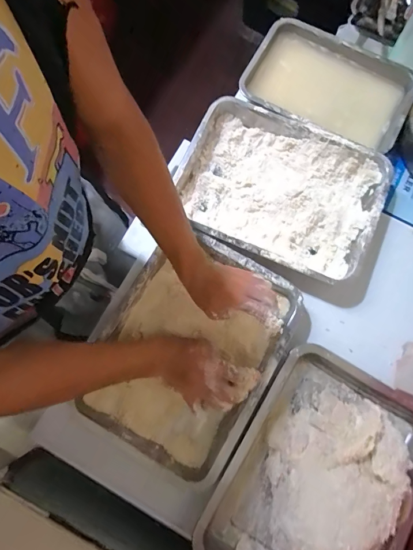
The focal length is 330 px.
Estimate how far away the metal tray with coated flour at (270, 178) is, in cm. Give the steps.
Opposite edges: (186, 152), (376, 227)
Actual size ≈ 36.7 cm
Size in pixels = √((376 - 186)² + (227 - 152)²) = 204 px
Depth = focal length × actual size / size in pixels = 330 × 36.7 / 204 = 59.4 cm
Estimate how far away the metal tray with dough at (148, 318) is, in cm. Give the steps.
Opposite edges: (243, 255), (129, 444)
Actual size ≈ 35.9 cm
Size in pixels = √((243 - 129)² + (444 - 255)²) = 221 px
Depth = focal length × actual size / size in pixels = 330 × 35.9 / 221 = 53.6 cm
